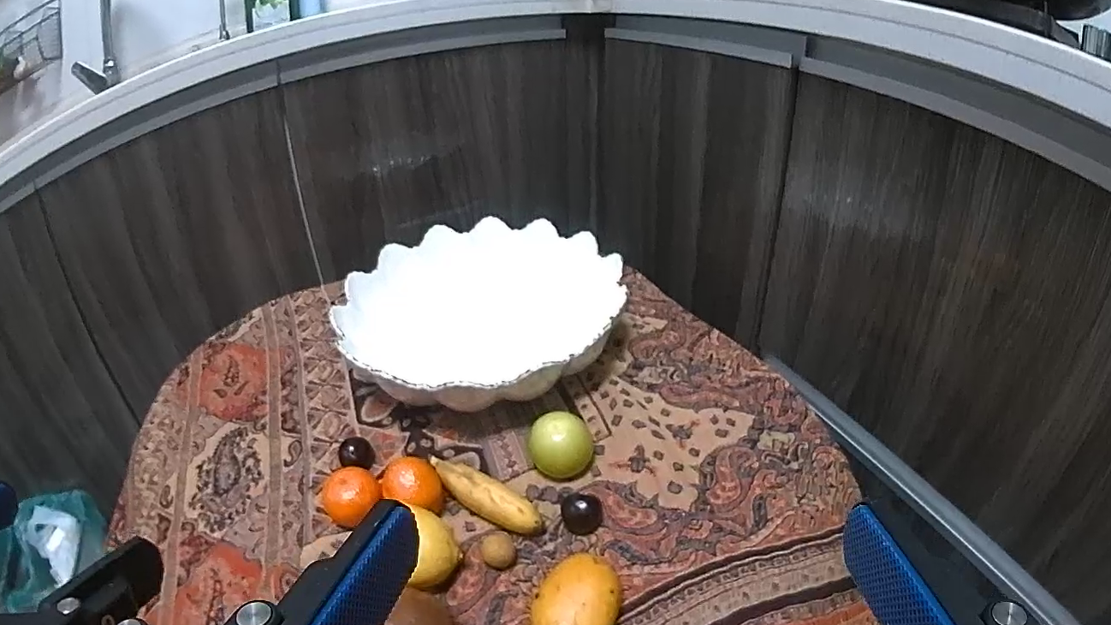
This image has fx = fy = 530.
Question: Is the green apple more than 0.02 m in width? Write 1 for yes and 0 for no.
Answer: 1

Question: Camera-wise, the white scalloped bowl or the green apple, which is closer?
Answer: The green apple, I think.

